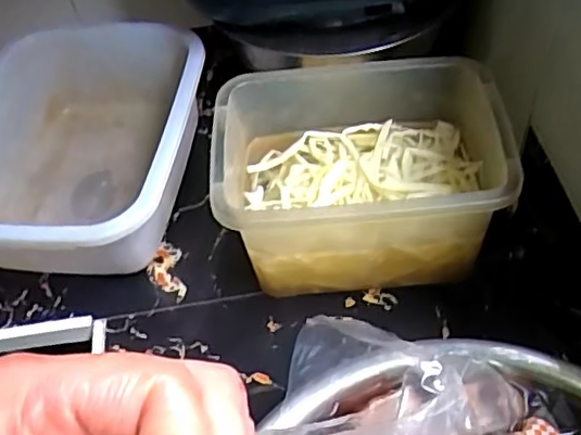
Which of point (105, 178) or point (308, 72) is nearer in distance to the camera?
point (308, 72)

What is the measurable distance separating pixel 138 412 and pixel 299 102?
473mm

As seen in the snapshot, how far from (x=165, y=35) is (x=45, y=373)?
0.58 meters

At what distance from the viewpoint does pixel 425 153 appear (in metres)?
0.59

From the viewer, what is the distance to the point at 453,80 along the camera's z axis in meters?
0.56

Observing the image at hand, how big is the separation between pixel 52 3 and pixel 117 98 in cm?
21.6

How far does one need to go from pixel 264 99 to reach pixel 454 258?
228 mm

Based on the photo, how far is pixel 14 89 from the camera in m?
0.75

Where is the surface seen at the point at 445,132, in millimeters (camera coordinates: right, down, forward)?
(144, -78, 594)

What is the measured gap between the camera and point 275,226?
508mm

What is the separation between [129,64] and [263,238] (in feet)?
1.03

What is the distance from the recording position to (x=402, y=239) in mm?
532

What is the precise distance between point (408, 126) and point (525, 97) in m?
0.11

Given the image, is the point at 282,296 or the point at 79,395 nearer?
the point at 79,395

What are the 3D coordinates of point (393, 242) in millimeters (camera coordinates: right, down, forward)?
(86, 21, 536)

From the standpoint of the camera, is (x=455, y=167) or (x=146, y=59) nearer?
(x=455, y=167)

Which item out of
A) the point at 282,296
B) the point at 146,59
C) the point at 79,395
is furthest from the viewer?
the point at 146,59

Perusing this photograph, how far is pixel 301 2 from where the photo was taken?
0.57 m

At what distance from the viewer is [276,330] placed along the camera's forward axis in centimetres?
61.4

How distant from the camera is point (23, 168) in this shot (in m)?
0.76

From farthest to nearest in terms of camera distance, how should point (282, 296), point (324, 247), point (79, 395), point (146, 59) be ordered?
1. point (146, 59)
2. point (282, 296)
3. point (324, 247)
4. point (79, 395)

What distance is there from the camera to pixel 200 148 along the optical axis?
0.77m

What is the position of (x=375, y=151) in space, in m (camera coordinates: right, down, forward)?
(0.079, -0.062, 0.599)
